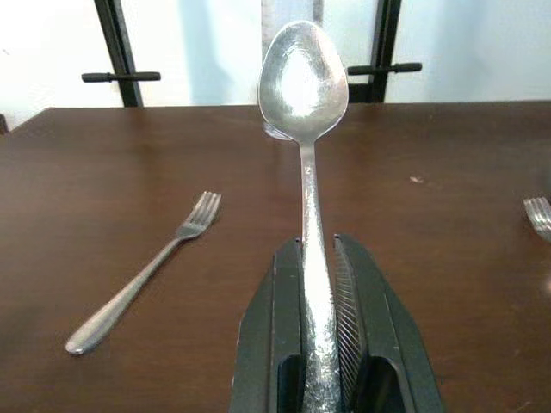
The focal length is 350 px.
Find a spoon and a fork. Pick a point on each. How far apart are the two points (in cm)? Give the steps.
Spoon: pixel (303, 88), depth ≈ 15.0 cm
Fork: pixel (87, 337), depth ≈ 20.9 cm
Gap in the image plane ≈ 18.2 cm
Depth gap = 20.9 - 15.0 = 5.9 cm
Straight-line distance = sqrt(gap in the image plane^2 + depth gap^2) = sqrt(18.2^2 + 5.9^2) = 19.1 cm
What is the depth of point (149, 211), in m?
0.321
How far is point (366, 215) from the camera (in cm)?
30.6
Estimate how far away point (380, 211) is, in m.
0.311
